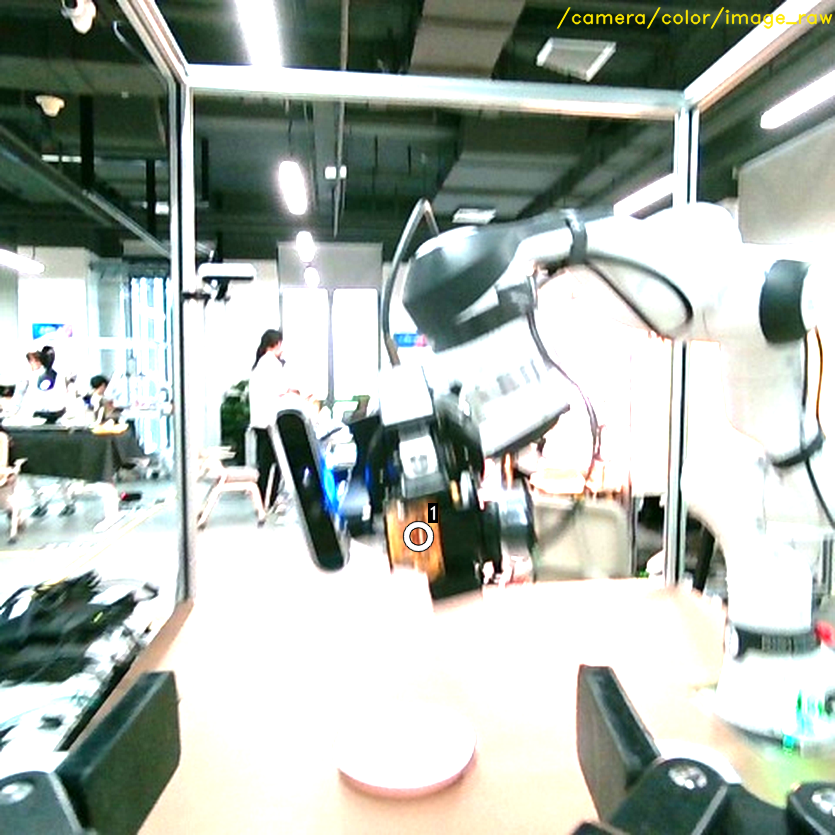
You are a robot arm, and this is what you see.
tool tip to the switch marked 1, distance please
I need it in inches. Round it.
Distance is 10 inches.
